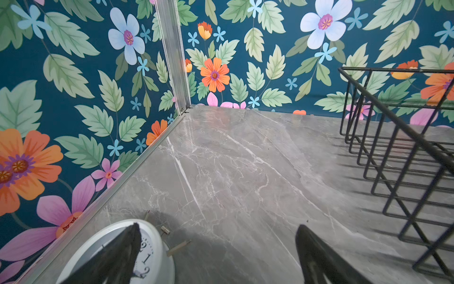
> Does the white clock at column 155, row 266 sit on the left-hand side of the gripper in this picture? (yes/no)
yes
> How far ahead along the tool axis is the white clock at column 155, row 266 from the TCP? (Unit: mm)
12
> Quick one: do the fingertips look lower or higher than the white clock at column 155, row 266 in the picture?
higher
